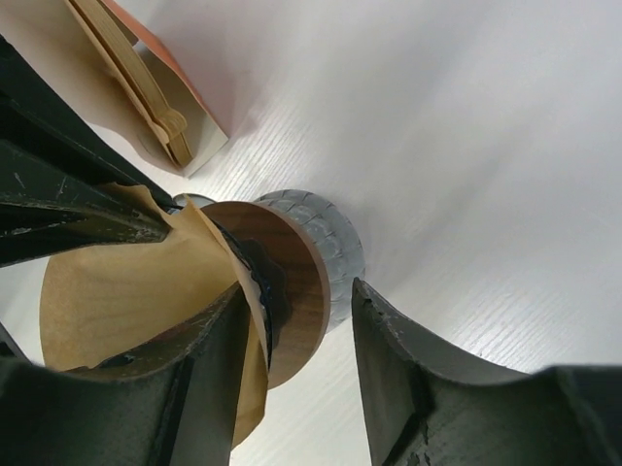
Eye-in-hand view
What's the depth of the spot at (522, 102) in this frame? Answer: Estimated at 23.8 centimeters.
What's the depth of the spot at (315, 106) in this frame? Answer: Estimated at 28.5 centimeters.
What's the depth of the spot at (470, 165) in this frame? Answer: Estimated at 25.0 centimeters.
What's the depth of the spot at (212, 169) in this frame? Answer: Estimated at 31.8 centimeters.
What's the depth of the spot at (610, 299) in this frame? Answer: Estimated at 22.8 centimeters.
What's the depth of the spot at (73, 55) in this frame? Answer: Estimated at 29.0 centimeters.
